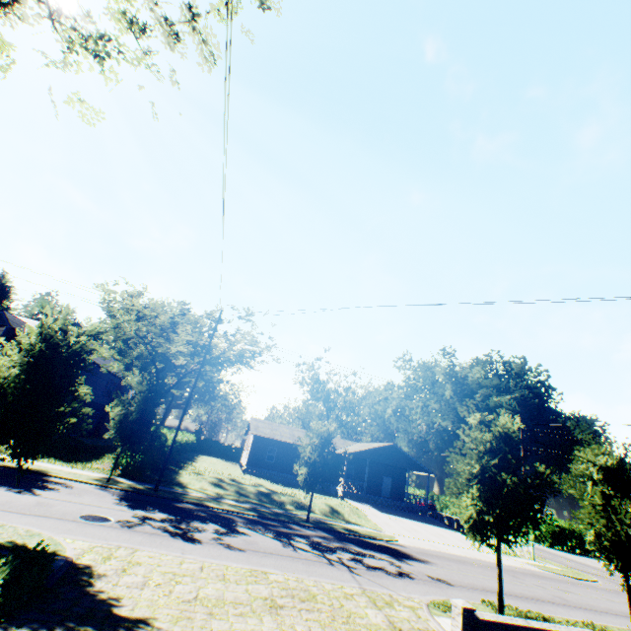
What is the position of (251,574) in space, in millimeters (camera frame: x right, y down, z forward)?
(-1968, 8011, 9766)

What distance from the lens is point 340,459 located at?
2103cm

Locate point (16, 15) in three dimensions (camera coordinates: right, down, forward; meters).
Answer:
(-7.60, -7.63, 8.02)

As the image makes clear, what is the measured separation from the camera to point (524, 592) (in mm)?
15375

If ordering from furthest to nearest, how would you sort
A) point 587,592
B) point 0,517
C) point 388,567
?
point 587,592 > point 388,567 > point 0,517

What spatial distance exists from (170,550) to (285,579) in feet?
12.6

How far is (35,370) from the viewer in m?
9.27

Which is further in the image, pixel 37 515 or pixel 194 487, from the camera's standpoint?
pixel 194 487

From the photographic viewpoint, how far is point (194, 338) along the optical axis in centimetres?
2439

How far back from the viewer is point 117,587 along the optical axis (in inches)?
289

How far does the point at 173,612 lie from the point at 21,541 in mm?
5009

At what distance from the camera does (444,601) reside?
11.0 meters

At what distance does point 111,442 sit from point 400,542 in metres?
31.3

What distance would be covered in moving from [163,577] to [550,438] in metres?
77.3

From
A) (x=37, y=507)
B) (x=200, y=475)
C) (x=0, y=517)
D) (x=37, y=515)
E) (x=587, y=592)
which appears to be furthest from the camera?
(x=200, y=475)

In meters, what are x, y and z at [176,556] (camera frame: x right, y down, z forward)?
(-4.34, 7.55, 9.88)

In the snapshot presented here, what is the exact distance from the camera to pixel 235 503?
67.6ft

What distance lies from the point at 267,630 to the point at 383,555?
11.8 metres

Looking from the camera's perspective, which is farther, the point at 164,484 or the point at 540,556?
the point at 540,556

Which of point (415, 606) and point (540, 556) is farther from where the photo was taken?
point (540, 556)

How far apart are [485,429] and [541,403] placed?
71.0 m

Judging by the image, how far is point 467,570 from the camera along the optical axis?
17.1 meters

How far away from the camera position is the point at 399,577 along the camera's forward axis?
13.1 meters
